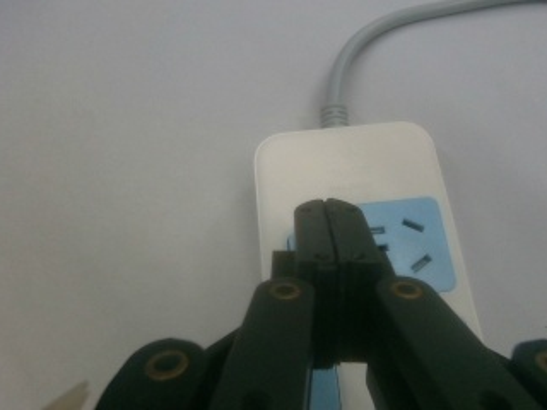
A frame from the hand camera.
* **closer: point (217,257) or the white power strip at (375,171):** the white power strip at (375,171)
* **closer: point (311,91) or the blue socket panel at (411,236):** the blue socket panel at (411,236)
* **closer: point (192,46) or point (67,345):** point (67,345)
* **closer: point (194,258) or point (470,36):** point (194,258)
